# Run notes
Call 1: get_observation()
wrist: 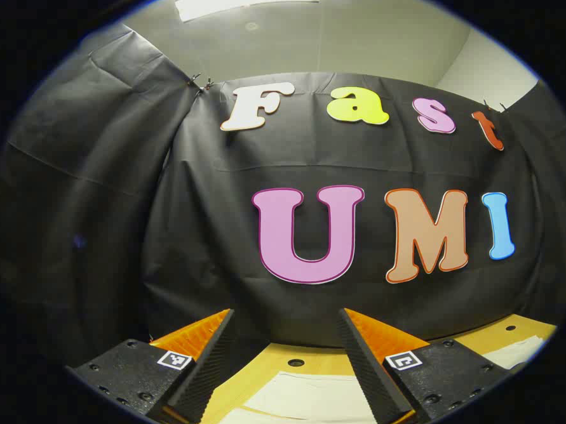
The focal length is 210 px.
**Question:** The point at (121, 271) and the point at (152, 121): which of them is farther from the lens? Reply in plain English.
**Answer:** the point at (152, 121)

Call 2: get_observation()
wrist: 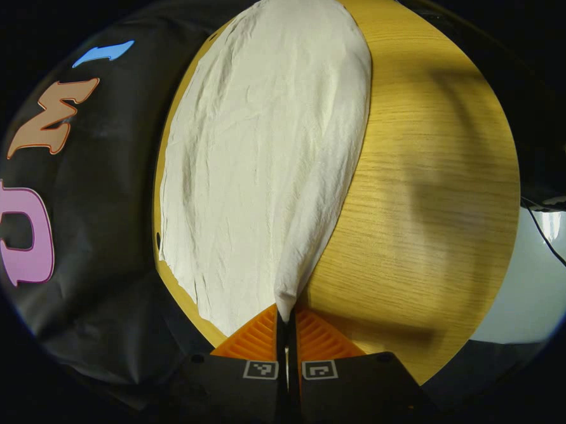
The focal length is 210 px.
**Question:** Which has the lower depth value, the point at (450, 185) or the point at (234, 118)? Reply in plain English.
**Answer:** The point at (450, 185) sits closer.

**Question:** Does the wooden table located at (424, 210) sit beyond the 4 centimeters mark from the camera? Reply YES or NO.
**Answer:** YES

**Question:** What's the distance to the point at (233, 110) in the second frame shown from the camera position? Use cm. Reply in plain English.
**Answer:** About 20.0 centimeters.

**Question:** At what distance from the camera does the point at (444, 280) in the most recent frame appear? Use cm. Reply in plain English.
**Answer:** That's 7.4 centimeters.

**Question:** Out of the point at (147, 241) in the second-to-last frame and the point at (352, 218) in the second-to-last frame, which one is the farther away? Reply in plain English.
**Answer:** Probably the point at (147, 241) in the second-to-last frame.

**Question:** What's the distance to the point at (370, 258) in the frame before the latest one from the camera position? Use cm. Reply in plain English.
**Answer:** It's about 51.6 centimeters away.

